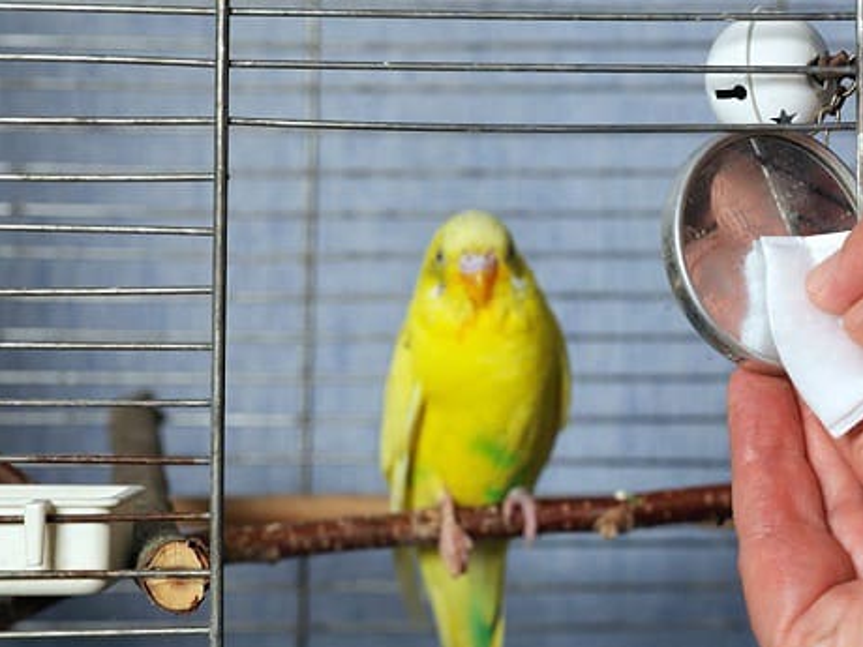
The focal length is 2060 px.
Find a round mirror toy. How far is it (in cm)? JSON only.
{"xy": [734, 224], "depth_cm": 48.1}
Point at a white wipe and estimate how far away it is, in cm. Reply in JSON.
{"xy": [824, 338], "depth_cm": 47.0}
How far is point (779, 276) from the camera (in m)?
0.471
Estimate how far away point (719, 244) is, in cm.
47.9
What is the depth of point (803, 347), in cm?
46.8
